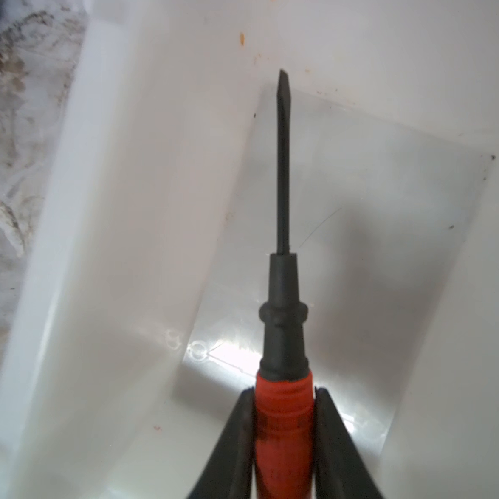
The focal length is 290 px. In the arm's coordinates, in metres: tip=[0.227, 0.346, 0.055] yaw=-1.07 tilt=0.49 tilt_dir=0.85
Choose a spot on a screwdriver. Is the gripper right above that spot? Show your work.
Screwdriver: pixel (284, 388)
Going straight down, the gripper lands at: (282, 404)
Gap right in the image ≈ 0.003 m
Gap up in the image ≈ 0.012 m
Image right, in the arm's axes = (cos(yaw), sin(yaw)) = (cos(-1.07), sin(-1.07)) = (0.480, -0.877)
Image up, in the arm's axes = (-sin(yaw), cos(yaw)) = (0.877, 0.480)
Move = gap right × image right + gap up × image up = 0.003 × (0.480, -0.877) + 0.012 × (0.877, 0.480) = (0.012, 0.003) m
Goal = tip + move = (0.227, 0.346) + (0.012, 0.003) = (0.239, 0.349) m
Length of the move = √(0.012² + 0.003²) = 0.012 m
Lined up (within 0.02 m)? 0.012 < 0.02, so yes
